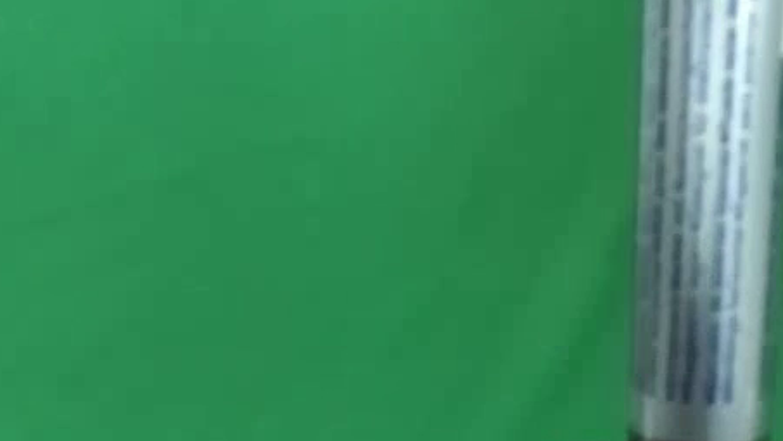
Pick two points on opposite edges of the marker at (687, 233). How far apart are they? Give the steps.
Physical size: about 1.5 cm
Edge pixels: (638, 232), (774, 236)
Size in the image = sqrt((774 - 638)^2 + (236 - 232)^2) = 136 px
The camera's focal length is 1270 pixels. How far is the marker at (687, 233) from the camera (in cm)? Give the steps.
Distance = focal length * physical size / size in the image = 1270 * 1.5 / 136 = 14.0 cm
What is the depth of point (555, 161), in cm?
31.6
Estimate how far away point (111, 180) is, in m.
0.339
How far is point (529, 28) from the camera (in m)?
0.300
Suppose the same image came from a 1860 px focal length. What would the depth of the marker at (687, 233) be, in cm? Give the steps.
Distance = focal length * physical size / size in the image = 1860 * 1.5 / 136 = 20.5 cm
